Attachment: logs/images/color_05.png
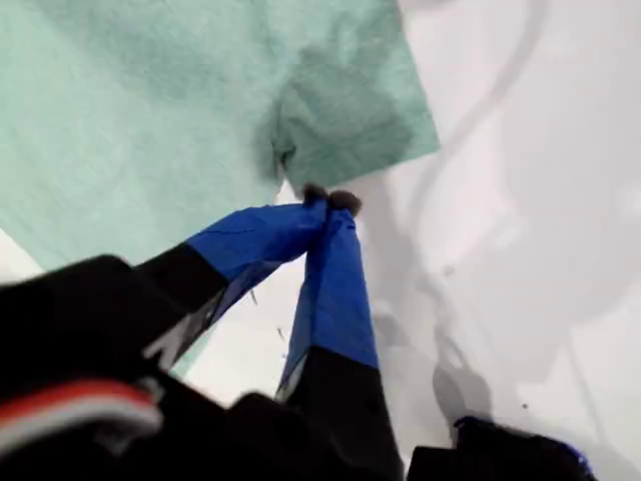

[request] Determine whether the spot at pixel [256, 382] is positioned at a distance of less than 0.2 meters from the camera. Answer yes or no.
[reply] No.
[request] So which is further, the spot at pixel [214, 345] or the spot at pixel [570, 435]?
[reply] spot at pixel [214, 345]
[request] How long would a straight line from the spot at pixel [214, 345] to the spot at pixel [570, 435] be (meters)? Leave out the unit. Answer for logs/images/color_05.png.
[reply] 0.246
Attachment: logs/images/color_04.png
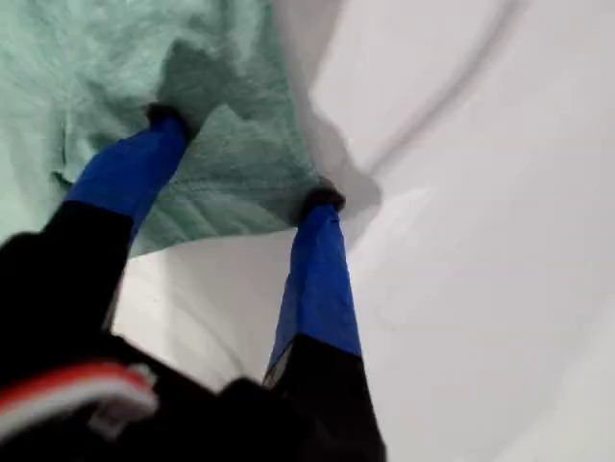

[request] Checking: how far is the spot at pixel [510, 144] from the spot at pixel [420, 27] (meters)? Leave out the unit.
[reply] 0.049
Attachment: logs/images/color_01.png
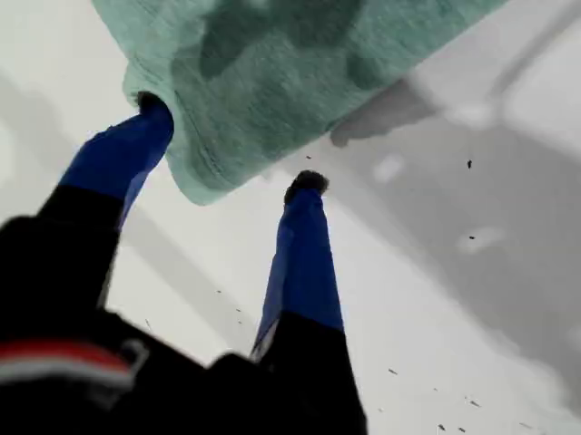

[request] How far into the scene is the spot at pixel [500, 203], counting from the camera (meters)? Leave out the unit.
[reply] 0.146
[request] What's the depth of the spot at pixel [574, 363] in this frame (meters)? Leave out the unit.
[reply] 0.177
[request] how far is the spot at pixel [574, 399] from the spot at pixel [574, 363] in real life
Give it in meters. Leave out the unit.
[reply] 0.024
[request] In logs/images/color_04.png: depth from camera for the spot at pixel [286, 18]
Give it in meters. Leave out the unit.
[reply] 0.146
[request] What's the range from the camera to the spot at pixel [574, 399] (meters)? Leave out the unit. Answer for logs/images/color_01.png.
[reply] 0.189
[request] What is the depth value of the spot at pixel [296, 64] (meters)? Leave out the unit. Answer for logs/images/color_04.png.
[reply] 0.154
